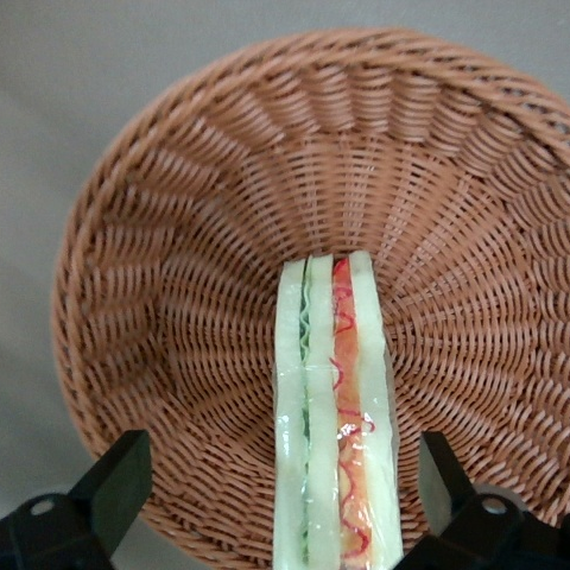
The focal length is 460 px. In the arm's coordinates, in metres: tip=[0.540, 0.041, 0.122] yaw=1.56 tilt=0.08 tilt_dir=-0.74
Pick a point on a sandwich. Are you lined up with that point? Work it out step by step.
Sandwich: pixel (331, 441)
Where the gripper would land: (299, 389)
Error right in the picture ~ 0.014 m
Error up in the picture ~ -0.016 m
Picture right, in the arm's axes = (cos(yaw), sin(yaw)) = (cos(1.56), sin(1.56)) = (0.011, 1.000)
Picture up, in the arm's axes = (-sin(yaw), cos(yaw)) = (-1.000, 0.011)
Move = error right * picture right + error up * picture up = 0.014 * (0.011, 1.000) + (-0.016) * (-1.000, 0.011) = (0.016, 0.014) m
Goal = tip + move = (0.540, 0.041) + (0.016, 0.014) = (0.556, 0.055) m
Distance to move = sqrt(0.016**2 + 0.014**2) = 0.021 m
Lined up (within 0.02 m)? 0.021 >= 0.02, so no
